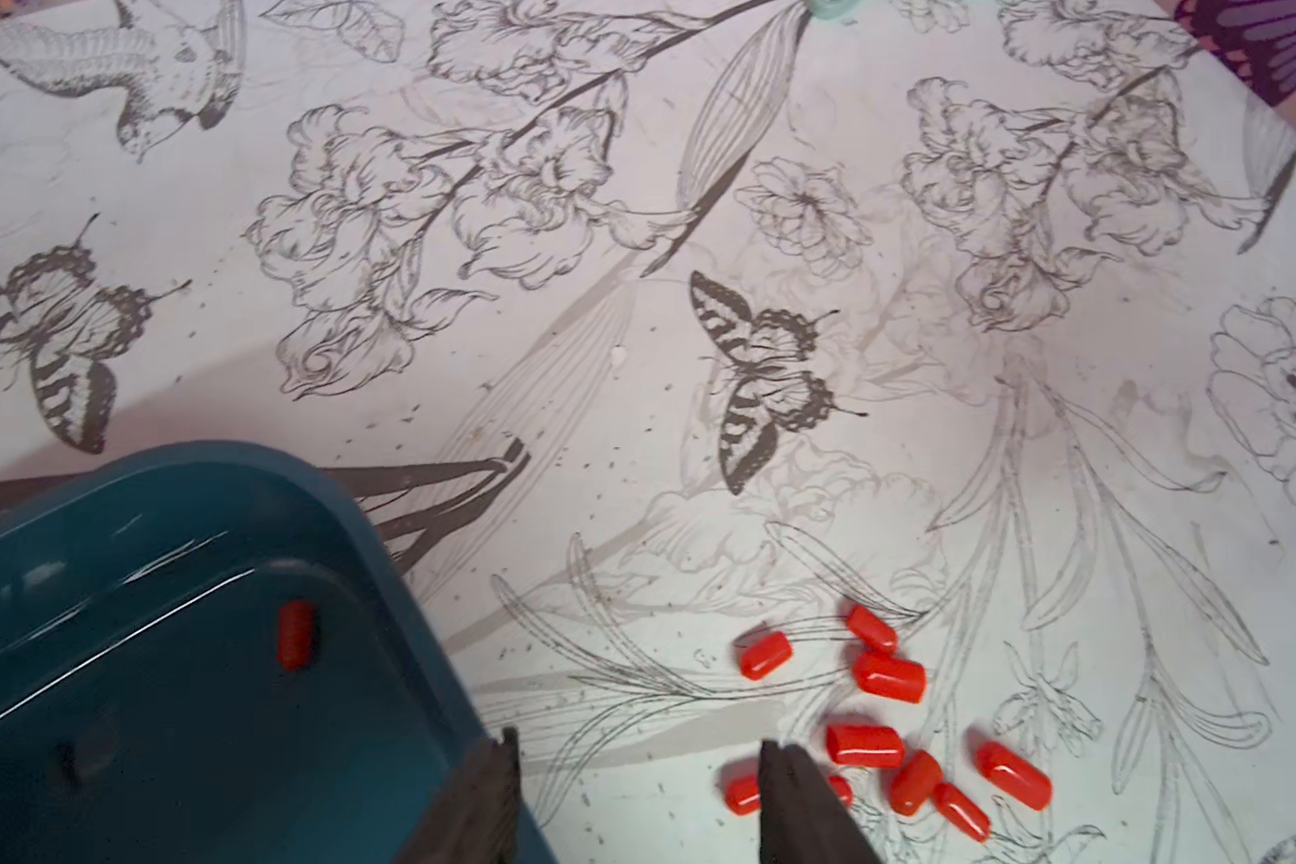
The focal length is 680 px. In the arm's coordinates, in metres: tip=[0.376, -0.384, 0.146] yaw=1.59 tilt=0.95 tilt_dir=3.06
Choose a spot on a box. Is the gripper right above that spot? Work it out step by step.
Box: at (75, 746)
Going straight down, the gripper lands at: (582, 775)
Offset right in the picture ≈ -0.147 m
Offset up in the picture ≈ 0.008 m
Picture right, in the arm's axes = (cos(yaw), sin(yaw)) = (cos(1.59), sin(1.59)) = (-0.019, 1.000)
Picture up, in the arm's axes = (-sin(yaw), cos(yaw)) = (-1.000, -0.019)
Move = offset right × picture right + offset up × picture up = -0.147 × (-0.019, 1.000) + 0.008 × (-1.000, -0.019) = (-0.005, -0.147) m
New position = tip + move = (0.376, -0.384) + (-0.005, -0.147) = (0.371, -0.531) m
Length of the move = √((-0.005)² + (-0.147)²) = 0.147 m
Lined up (within 0.02 m)? 0.147 ≥ 0.02, so no
